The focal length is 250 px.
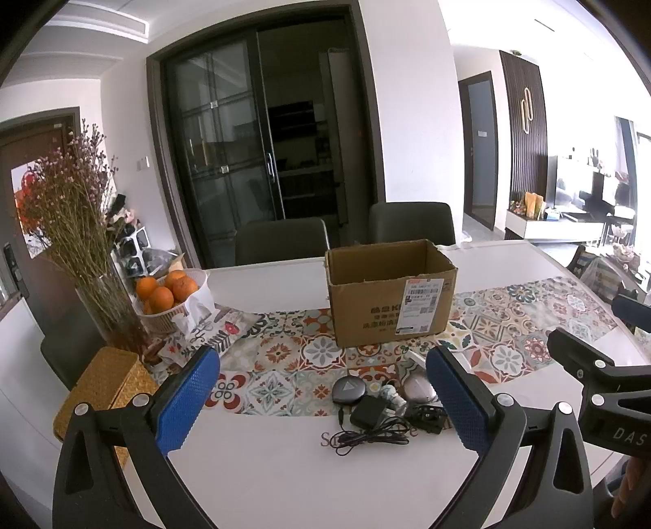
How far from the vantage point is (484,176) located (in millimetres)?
3053

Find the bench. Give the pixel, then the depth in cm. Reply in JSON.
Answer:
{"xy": [284, 468], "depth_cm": 28.5}

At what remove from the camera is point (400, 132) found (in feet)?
4.45

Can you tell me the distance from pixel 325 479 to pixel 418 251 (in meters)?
0.49

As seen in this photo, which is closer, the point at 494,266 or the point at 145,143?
the point at 494,266

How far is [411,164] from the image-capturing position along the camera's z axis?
1.46m

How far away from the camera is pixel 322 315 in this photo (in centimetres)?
59.3

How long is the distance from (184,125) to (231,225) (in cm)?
89.0

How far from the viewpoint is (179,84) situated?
120.9cm

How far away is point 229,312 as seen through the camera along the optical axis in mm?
544

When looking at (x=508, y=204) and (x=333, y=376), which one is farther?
(x=508, y=204)

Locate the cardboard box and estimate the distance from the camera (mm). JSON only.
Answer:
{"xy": [390, 299], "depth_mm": 432}

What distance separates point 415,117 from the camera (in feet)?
4.25

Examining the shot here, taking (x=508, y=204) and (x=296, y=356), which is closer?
(x=296, y=356)

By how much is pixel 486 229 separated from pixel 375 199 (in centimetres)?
217.0

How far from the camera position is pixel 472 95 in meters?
2.52

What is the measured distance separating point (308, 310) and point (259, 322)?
0.13 metres

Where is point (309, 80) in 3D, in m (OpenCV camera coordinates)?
(-0.123, -1.804, 1.785)

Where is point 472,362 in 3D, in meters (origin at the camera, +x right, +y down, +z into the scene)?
(0.286, 0.165, 0.398)
